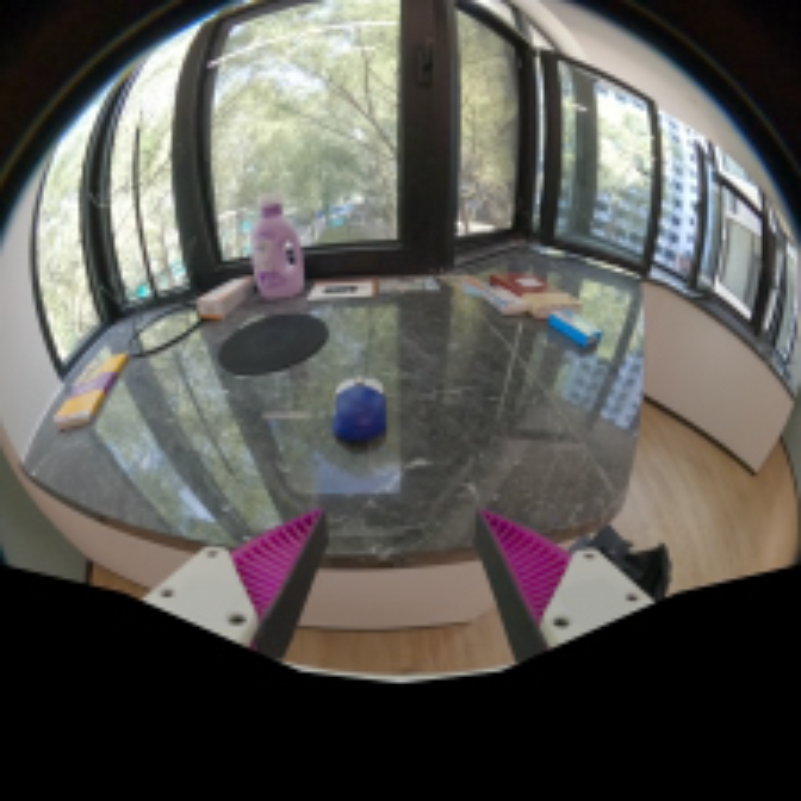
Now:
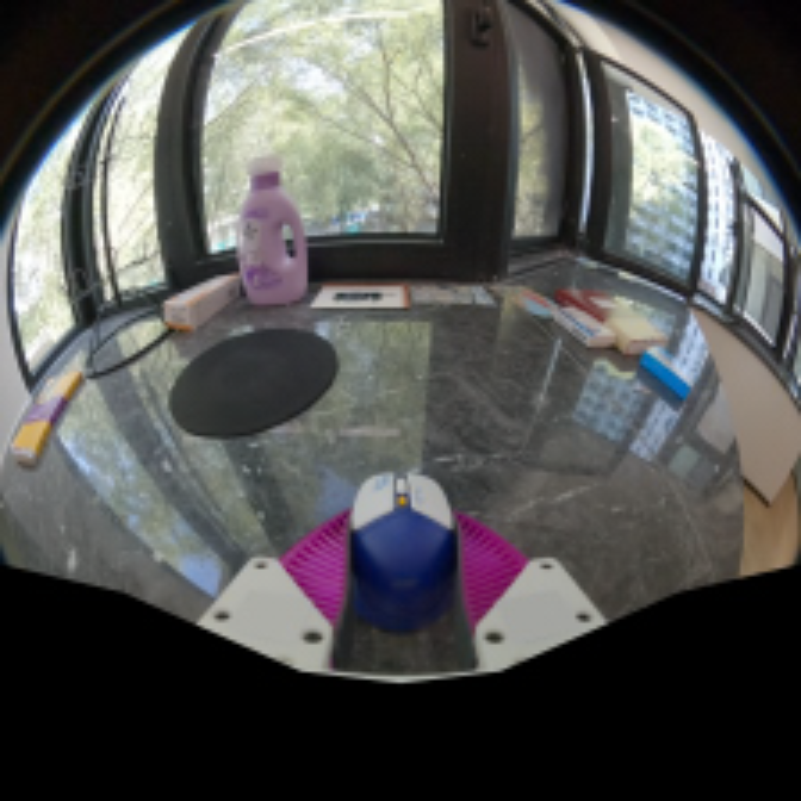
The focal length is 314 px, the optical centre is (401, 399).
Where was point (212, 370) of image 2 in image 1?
[245, 341]
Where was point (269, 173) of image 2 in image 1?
[274, 205]
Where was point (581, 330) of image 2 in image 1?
[498, 303]
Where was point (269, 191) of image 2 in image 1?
[275, 219]
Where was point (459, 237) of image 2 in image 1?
[413, 242]
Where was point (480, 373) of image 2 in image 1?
[416, 333]
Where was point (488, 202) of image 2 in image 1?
[433, 213]
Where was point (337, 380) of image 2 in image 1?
[328, 341]
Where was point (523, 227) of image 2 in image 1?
[479, 222]
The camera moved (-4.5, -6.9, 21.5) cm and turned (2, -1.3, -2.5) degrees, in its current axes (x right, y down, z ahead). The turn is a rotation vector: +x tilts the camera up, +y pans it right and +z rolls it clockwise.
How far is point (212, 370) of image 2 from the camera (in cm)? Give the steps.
Match in image 1: (245, 341)
Lens distortion: too large to triangulate
Depth ≈ 34.6 cm
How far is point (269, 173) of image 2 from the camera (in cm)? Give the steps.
Match in image 1: (274, 205)
Lens distortion: too large to triangulate
Depth ≈ 36.6 cm
